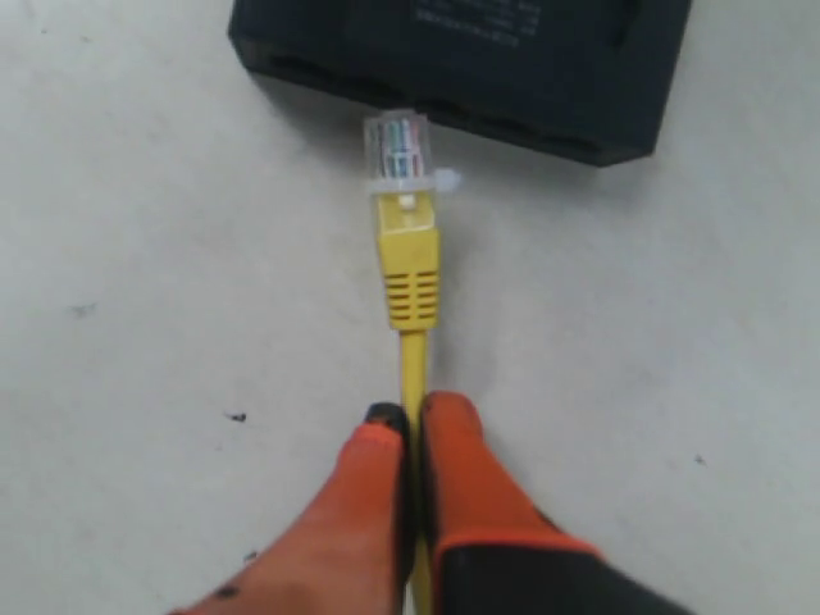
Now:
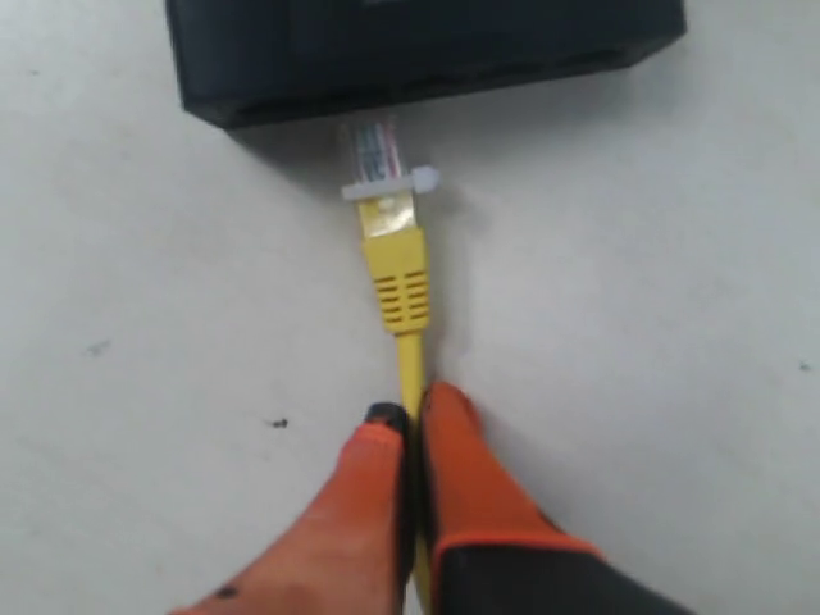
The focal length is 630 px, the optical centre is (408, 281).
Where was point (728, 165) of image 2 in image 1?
[663, 268]
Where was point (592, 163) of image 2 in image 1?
[557, 240]
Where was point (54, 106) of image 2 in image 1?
[97, 74]
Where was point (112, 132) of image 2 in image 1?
[146, 111]
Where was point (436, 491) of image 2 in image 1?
on the gripper
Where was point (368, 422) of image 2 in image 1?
on the gripper
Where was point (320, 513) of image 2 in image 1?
on the gripper
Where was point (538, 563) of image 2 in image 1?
on the gripper
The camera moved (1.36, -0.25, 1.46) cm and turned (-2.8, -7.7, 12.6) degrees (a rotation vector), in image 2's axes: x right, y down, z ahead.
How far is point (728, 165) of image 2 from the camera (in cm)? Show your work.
Same point in image 1: (663, 268)
Lens distortion: small
With the camera's turn undone = (663, 268) rotated by (2.8, 7.7, -12.6) degrees = (755, 166)
Disparity in x = 755 - 728 = 27 px
Pixels from centre = 755 - 408 = 347 px
Depth = (focal length * move right - pixels from centre * move ahead) / disparity = (630 * 1.36 - 347 * 1.46) / 27 = (856.8 - 506.62) / 27 = 350.18 / 27 = 13.0 cm
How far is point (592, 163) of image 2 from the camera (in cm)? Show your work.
Same point in image 1: (557, 240)
Lens distortion: small
With the camera's turn undone = (557, 240) rotated by (2.8, 7.7, -12.6) degrees = (634, 164)
Disparity in x = 634 - 592 = 42 px
Pixels from centre = 634 - 408 = 226 px
Depth = (focal length * move right - pixels from centre * move ahead) / disparity = (630 * 1.36 - 226 * 1.46) / 42 = (856.8 - 329.96) / 42 = 526.84 / 42 = 12.5 cm
